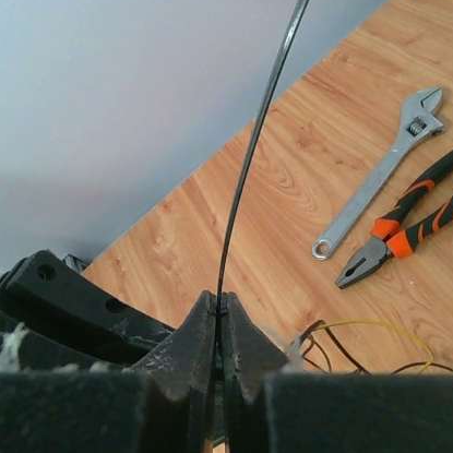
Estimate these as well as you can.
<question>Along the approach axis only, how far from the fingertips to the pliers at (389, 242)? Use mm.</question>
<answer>210 mm</answer>
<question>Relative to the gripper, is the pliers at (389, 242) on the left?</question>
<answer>no</answer>
